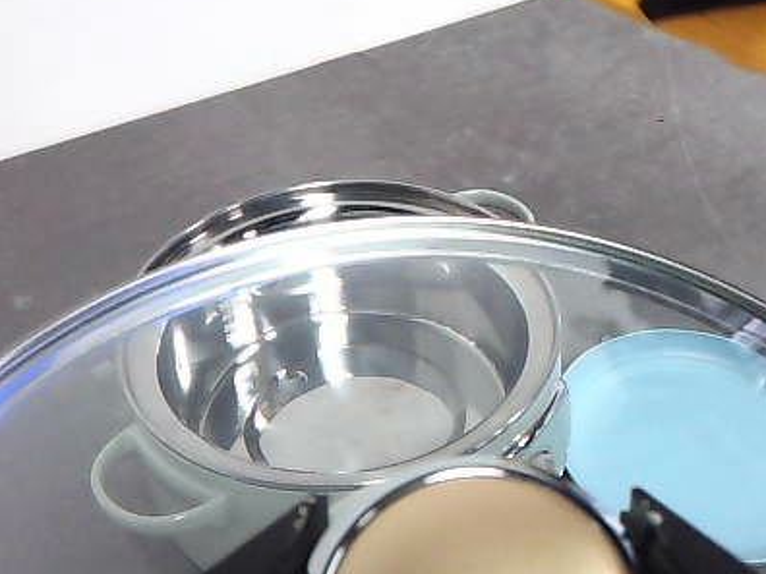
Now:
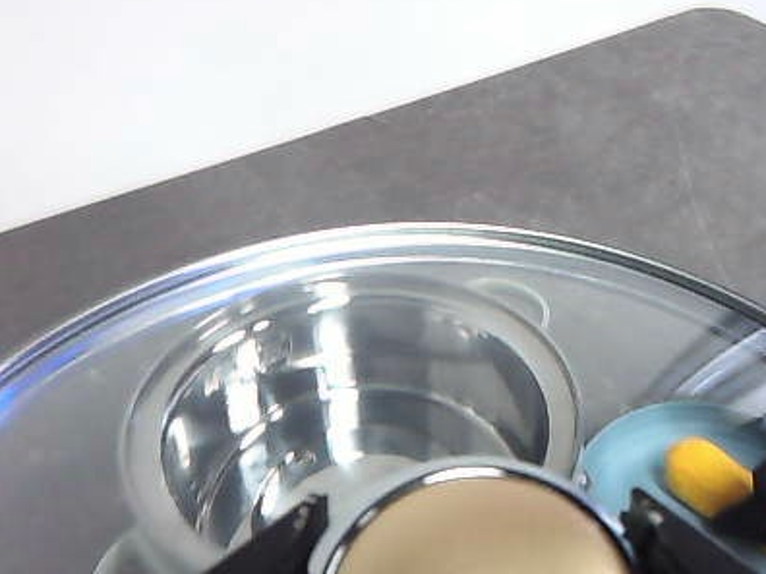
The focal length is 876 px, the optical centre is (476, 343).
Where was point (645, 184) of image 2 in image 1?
[634, 120]
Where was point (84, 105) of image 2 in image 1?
[76, 35]
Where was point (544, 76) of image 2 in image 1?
[537, 14]
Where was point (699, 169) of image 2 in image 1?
[688, 106]
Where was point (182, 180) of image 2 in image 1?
[175, 113]
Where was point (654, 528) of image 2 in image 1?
on the gripper
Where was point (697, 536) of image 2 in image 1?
on the gripper
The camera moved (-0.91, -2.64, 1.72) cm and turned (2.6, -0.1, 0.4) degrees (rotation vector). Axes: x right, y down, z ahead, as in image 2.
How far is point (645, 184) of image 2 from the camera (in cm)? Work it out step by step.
In image 1: (634, 120)
Lens distortion: small
Without the rotation = (634, 120) rotated by (-2.6, 0.1, -0.4) degrees = (633, 161)
Disparity in y = 161 - 184 = -23 px
Pixels from centre = 161 - 343 = -182 px
Depth = (focal length × move down - pixels from centre × move ahead) / disparity = (876 × (-2.64) - (-182) × 1.72) / (-23) = (-2312.64 - (-313.04)) / (-23) = -1999.6 / (-23) = 86.9 cm
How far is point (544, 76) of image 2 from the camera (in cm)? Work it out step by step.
In image 1: (537, 14)
Lens distortion: small
Without the rotation = (537, 14) rotated by (-2.6, 0.1, -0.4) degrees = (535, 58)
Disparity in y = 58 - 76 = -18 px
Pixels from centre = 58 - 343 = -285 px
Depth = (focal length × move down - pixels from centre × move ahead) / disparity = (876 × (-2.64) - (-285) × 1.72) / (-18) = (-2312.64 - (-490.2)) / (-18) = -1822.44 / (-18) = 101.2 cm
